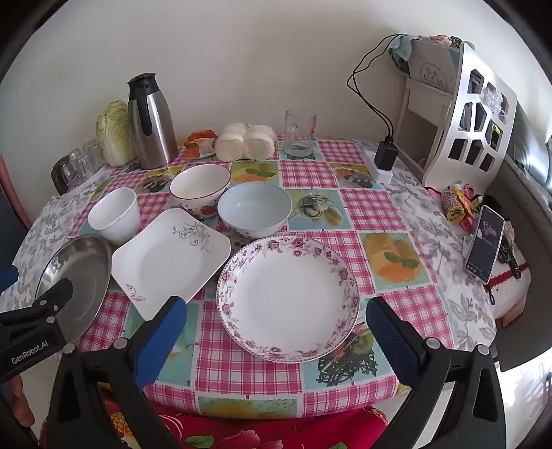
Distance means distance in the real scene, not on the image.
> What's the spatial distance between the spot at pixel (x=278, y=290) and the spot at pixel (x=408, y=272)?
about 22.5 centimetres
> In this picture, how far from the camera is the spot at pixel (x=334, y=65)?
about 48.6 centimetres
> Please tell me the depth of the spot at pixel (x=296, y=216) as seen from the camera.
about 38.6 centimetres
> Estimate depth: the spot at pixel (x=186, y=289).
about 27.3 centimetres
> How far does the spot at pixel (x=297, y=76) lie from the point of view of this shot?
about 52.1 centimetres
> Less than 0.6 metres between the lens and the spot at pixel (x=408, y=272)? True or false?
true
